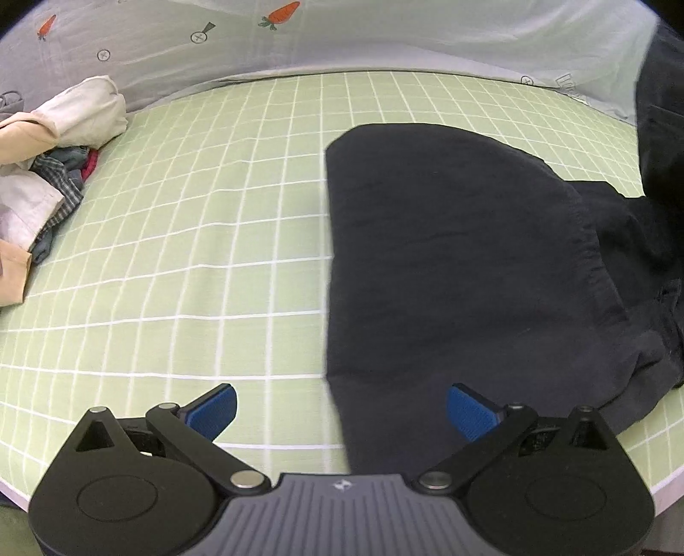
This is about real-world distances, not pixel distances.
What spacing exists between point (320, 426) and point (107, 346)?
0.188 meters

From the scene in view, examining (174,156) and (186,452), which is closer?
(186,452)

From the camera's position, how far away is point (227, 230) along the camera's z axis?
0.260 metres

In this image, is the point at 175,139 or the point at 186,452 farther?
the point at 175,139

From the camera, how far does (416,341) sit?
183mm

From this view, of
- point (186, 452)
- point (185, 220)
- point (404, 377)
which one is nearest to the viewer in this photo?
point (186, 452)

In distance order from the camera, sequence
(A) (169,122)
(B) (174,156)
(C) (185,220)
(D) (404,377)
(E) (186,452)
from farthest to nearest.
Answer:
(A) (169,122)
(B) (174,156)
(C) (185,220)
(D) (404,377)
(E) (186,452)

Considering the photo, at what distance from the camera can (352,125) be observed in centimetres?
32.9

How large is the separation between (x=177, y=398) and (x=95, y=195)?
1.071ft

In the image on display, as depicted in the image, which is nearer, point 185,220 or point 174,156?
point 185,220

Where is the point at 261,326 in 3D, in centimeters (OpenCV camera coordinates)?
(-5.5, 1.6, 21.6)

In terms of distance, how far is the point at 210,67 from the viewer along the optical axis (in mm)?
402

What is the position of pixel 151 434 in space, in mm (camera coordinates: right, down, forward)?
(-55, 38, 76)

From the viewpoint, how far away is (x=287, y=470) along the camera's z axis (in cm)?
17.0

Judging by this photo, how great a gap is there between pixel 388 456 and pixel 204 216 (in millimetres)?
251

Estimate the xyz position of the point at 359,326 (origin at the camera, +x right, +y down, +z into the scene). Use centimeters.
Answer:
(1.1, 1.3, 18.8)

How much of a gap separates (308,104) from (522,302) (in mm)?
354

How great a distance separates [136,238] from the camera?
0.267 m

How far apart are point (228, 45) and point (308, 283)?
0.461 metres

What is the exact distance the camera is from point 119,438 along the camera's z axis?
0.210 feet

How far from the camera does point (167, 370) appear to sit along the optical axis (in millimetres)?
202

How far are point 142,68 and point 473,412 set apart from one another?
0.655m

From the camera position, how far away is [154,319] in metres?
0.222
